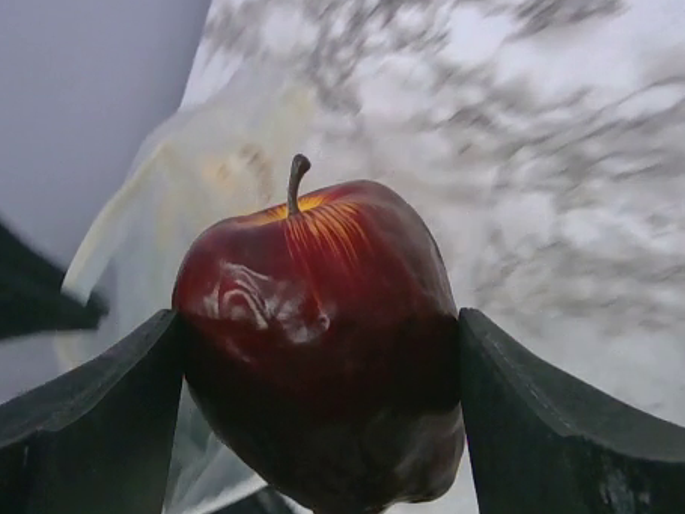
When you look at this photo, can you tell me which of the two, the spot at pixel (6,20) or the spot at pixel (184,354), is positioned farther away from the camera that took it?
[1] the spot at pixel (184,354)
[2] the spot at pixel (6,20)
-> [2]
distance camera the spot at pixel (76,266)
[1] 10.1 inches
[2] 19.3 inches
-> [1]
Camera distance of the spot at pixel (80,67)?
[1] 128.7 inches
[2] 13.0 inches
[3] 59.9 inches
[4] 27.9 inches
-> [4]
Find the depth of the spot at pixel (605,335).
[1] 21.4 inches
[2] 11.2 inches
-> [2]
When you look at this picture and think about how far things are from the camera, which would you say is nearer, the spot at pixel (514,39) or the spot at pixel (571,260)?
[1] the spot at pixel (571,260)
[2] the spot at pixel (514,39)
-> [1]
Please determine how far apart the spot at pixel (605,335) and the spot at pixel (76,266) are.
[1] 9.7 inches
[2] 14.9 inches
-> [1]
